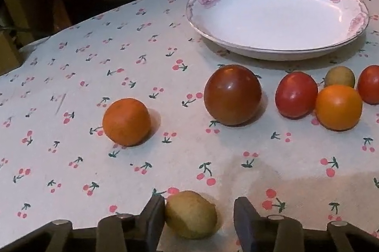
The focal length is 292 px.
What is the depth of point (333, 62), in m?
0.232
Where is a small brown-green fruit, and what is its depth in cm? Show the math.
Position in the image: (191, 216)
Edge pixels: (192, 191), (192, 239)
Apparent span = 239 - 191 = 48 px
True span ≈ 2.6 cm
Depth = focal length × true span / apparent span = 292 × 2.6 / 48 = 15.8 cm
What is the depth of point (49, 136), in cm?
23.4
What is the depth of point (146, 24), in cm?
33.2
